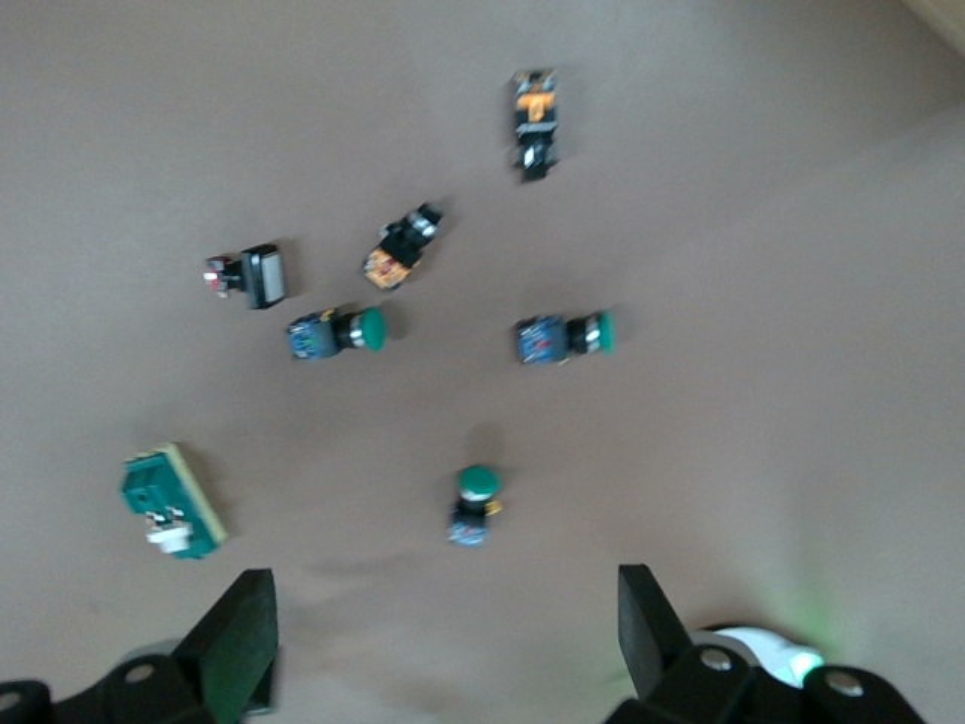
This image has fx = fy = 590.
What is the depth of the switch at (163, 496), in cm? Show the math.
Real size ≈ 12.1 cm
Edge pixels: (140, 456), (200, 558)
Apparent size = √((200 - 140)² + (558 - 456)²) = 118 px
Depth = focal length · real size / apparent size = 590 · 12.1 / 118 = 60.5 cm
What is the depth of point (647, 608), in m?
0.12
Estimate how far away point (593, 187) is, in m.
0.47
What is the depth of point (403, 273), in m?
0.48
